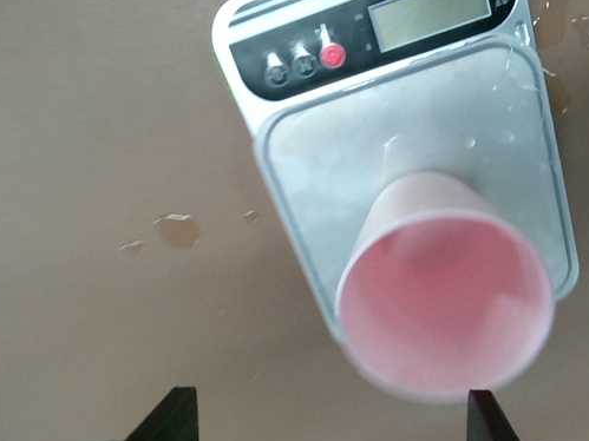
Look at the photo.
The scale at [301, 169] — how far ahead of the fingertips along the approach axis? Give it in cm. 7.6 cm.
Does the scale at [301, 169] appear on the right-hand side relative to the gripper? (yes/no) No.
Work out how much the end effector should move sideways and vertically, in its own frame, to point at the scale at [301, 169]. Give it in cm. Left: 2.1 cm / up: 8.5 cm.
